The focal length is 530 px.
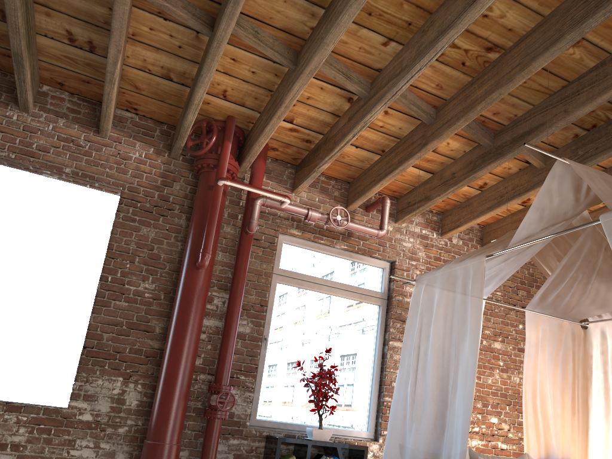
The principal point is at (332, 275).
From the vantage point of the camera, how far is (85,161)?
4.33m

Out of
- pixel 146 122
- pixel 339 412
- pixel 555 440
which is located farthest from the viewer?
pixel 339 412

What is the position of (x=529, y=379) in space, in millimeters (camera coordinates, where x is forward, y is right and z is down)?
(4275, 1606, 849)

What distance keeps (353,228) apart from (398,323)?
114 cm

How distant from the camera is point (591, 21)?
2.86 meters

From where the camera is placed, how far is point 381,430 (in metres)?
5.02

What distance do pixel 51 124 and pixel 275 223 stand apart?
79.1 inches

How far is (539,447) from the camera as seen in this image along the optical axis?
13.7 ft

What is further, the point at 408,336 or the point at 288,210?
the point at 288,210

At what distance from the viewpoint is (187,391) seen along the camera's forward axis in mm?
4065

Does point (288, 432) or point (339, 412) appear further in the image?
point (339, 412)

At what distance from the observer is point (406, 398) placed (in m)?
3.58

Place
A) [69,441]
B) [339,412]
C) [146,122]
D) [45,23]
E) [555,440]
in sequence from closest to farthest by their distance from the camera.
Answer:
[45,23] < [69,441] < [555,440] < [146,122] < [339,412]

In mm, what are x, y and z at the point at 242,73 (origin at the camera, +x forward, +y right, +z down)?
(3938, -678, -1504)

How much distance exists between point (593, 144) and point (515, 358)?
2644 mm

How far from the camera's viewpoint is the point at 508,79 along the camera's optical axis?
3.37m

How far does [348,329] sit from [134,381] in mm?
2023

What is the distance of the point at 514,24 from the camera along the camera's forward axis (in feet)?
10.7

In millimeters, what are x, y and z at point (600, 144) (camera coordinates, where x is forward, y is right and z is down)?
(4083, 2072, -1008)

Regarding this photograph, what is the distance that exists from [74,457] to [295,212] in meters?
2.58

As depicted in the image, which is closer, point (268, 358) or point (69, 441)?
point (69, 441)

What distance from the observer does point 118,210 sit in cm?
437

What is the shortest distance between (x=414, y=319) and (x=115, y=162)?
2811mm
